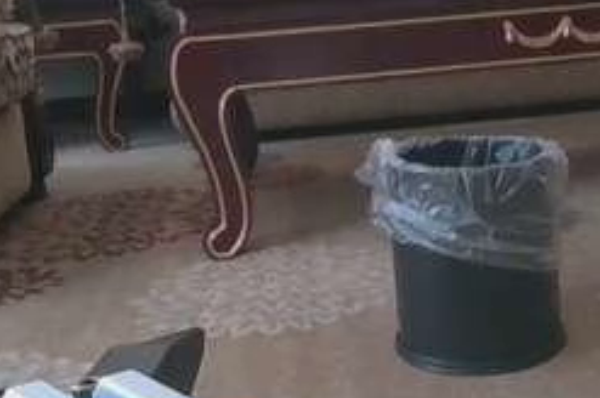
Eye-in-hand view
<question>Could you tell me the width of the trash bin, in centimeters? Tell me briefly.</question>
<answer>Maybe 19.9 cm.</answer>
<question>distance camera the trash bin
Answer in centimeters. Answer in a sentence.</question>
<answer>The depth is 113.8 cm.</answer>
